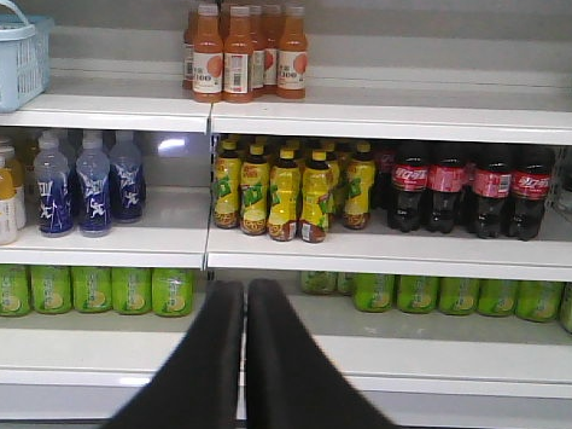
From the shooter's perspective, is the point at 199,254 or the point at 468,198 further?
the point at 468,198

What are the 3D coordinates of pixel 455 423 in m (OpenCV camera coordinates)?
(0.373, 0.461, 1.401)

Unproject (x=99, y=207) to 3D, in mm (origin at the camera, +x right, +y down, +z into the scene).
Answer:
(-353, -13, 1120)

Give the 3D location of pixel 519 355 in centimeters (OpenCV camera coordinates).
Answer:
(52.9, 31.9, 143.8)

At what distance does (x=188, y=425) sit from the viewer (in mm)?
72

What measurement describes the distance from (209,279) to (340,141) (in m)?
0.53

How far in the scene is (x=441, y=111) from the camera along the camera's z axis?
127.1cm

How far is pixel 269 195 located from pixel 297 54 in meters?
0.31

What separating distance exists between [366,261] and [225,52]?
1.726 feet

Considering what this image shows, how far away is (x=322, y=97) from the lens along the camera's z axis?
1333 mm

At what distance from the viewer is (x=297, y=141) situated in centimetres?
129.0

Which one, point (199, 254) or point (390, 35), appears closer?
point (199, 254)

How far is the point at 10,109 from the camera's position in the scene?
0.97 m

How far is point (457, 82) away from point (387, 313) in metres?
0.60

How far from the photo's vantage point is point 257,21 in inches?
49.34

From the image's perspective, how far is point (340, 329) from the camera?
57.97 inches

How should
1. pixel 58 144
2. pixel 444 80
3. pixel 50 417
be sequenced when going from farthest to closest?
pixel 444 80
pixel 50 417
pixel 58 144

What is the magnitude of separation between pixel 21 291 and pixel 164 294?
301 millimetres

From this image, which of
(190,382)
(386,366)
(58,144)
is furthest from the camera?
(386,366)

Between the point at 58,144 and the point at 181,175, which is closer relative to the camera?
the point at 58,144

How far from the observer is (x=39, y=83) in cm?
106.4

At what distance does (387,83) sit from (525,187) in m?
0.40

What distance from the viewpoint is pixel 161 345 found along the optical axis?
1.24 meters
